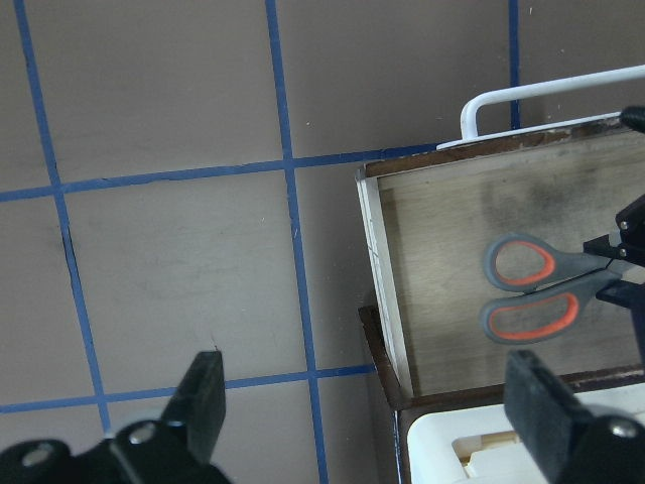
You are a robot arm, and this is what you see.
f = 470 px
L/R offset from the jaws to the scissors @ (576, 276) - 16 cm right
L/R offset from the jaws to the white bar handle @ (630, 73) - 20 cm right
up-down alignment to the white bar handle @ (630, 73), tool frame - 12 cm up
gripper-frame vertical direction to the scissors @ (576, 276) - down
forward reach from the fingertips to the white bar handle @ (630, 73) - 21 cm
